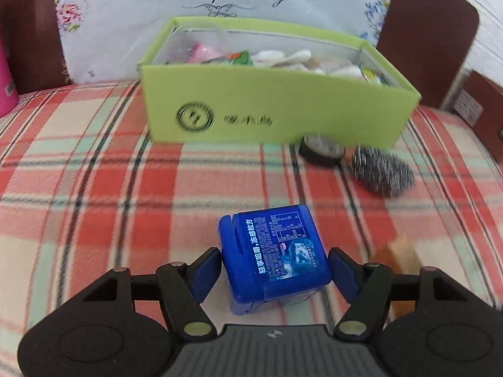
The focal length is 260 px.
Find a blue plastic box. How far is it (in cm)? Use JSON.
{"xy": [274, 257], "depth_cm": 12.9}
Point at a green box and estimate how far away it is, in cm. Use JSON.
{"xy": [202, 103], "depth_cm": 22.1}
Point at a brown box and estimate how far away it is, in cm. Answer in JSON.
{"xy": [496, 127], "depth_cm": 36.3}
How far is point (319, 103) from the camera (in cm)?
23.8
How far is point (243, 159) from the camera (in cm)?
25.6
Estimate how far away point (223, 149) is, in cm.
25.9
